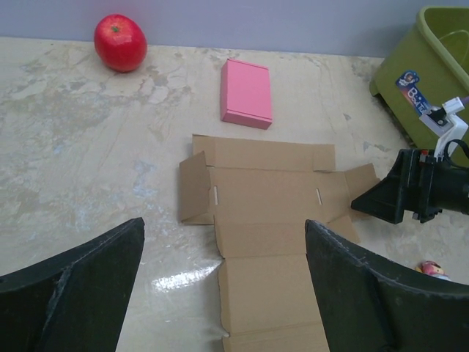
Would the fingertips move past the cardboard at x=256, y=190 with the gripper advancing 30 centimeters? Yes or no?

Yes

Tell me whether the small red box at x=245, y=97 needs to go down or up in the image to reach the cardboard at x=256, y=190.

Down

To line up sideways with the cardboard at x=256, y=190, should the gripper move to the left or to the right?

Right

